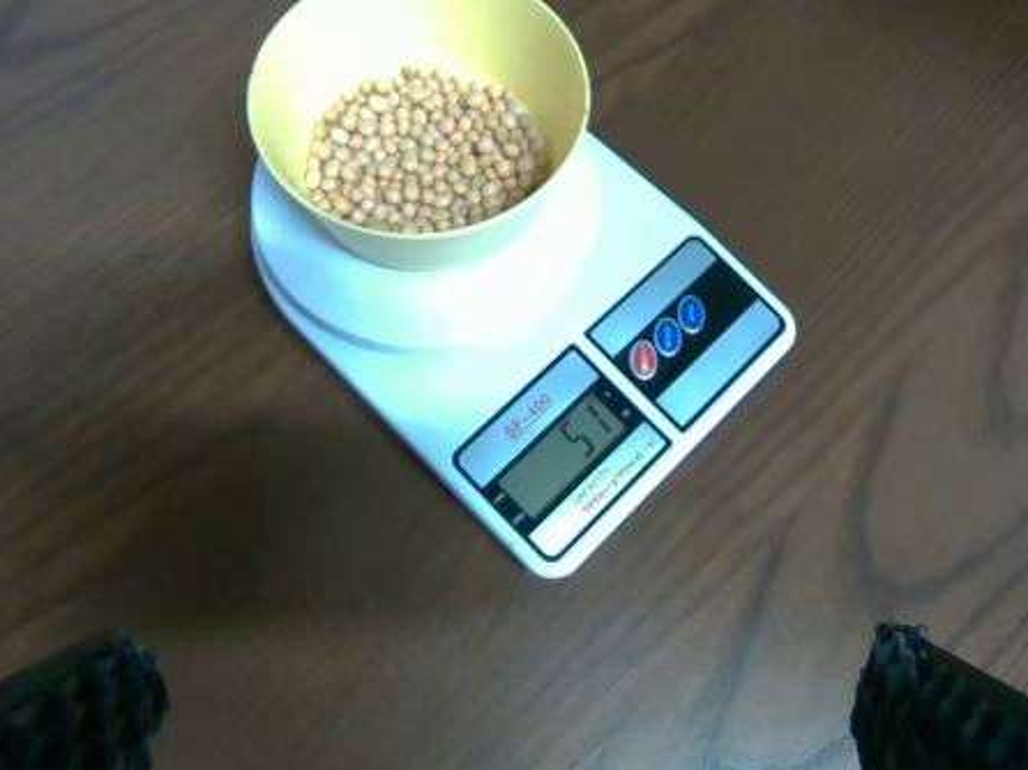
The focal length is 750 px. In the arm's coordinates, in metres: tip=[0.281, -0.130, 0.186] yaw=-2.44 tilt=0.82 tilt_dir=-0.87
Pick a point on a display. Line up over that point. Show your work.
Display: at (588, 429)
Going straight down, the gripper lands at: (507, 694)
Offset right in the image: about 0.030 m
Offset up in the image: about 0.095 m
Image right, in the arm's axes = (cos(yaw), sin(yaw)) = (cos(-2.44), sin(-2.44)) = (-0.764, -0.645)
Image up, in the arm's axes = (-sin(yaw), cos(yaw)) = (0.645, -0.764)
Move = offset right * image right + offset up * image up = 0.030 * (-0.764, -0.645) + 0.095 * (0.645, -0.764) = (0.038, -0.092) m
Goal = tip + move = (0.281, -0.130) + (0.038, -0.092) = (0.319, -0.222) m
Distance to move = sqrt(0.038^2 + (-0.092)^2) = 0.100 m
Lined up before moving (within 0.02 m)? 0.100 >= 0.02, so no
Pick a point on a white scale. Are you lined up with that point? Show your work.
White scale: at (552, 365)
Going straight down, the gripper lands at: (507, 694)
Offset right in the image: about 0.015 m
Offset up in the image: about 0.121 m
Image right, in the arm's axes = (cos(yaw), sin(yaw)) = (cos(-2.44), sin(-2.44)) = (-0.764, -0.645)
Image up, in the arm's axes = (-sin(yaw), cos(yaw)) = (0.645, -0.764)
Move = offset right * image right + offset up * image up = 0.015 * (-0.764, -0.645) + 0.121 * (0.645, -0.764) = (0.067, -0.102) m
Goal = tip + move = (0.281, -0.130) + (0.067, -0.102) = (0.348, -0.232) m
Distance to move = sqrt(0.067^2 + (-0.102)^2) = 0.122 m
Lined up (within 0.02 m)? 0.122 >= 0.02, so no
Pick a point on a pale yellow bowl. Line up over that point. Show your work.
Pale yellow bowl: at (342, 42)
Going straight down, the gripper lands at: (507, 694)
Offset right in the image: about -0.067 m
Offset up in the image: about 0.235 m
Image right, in the arm's axes = (cos(yaw), sin(yaw)) = (cos(-2.44), sin(-2.44)) = (-0.764, -0.645)
Image up, in the arm's axes = (-sin(yaw), cos(yaw)) = (0.645, -0.764)
Move = offset right * image right + offset up * image up = -0.067 * (-0.764, -0.645) + 0.235 * (0.645, -0.764) = (0.203, -0.136) m
Goal = tip + move = (0.281, -0.130) + (0.203, -0.136) = (0.484, -0.266) m
Distance to move = sqrt(0.203^2 + (-0.136)^2) = 0.244 m
Lined up before moving (within 0.02 m)? 0.244 >= 0.02, so no
